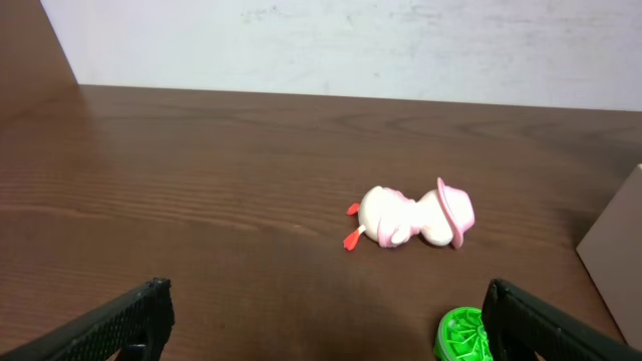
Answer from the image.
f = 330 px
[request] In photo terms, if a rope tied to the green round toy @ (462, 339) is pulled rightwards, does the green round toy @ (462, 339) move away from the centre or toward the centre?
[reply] Away from the centre.
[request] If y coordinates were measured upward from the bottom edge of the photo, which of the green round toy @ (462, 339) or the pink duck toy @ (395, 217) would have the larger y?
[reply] The pink duck toy.
